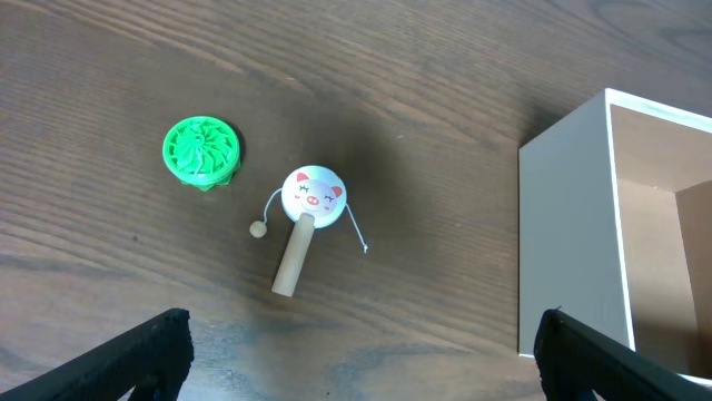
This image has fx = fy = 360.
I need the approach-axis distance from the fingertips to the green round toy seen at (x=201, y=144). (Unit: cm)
17.4 centimetres

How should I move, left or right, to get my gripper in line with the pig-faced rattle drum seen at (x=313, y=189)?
left

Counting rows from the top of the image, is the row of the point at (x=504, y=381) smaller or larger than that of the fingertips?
larger

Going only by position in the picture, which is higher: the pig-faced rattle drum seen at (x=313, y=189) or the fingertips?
the pig-faced rattle drum seen at (x=313, y=189)

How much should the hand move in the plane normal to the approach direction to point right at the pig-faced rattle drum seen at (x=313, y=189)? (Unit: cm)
left by 3.5 centimetres, down by 4.3 centimetres

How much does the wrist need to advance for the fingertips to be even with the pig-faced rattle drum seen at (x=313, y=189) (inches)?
7.2 inches

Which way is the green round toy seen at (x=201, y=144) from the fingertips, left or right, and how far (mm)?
left by 110 millimetres

